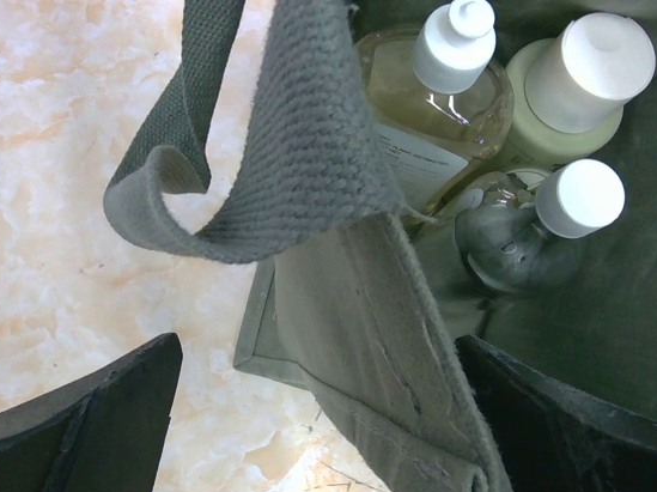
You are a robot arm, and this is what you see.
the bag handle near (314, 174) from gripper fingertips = 3.5 inches
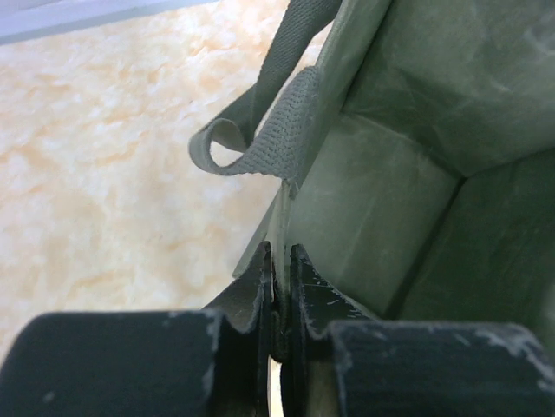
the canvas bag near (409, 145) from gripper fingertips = 9.1 inches
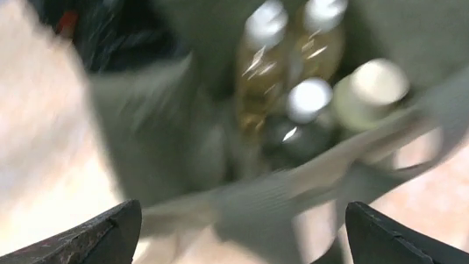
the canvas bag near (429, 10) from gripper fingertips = 8.3 inches
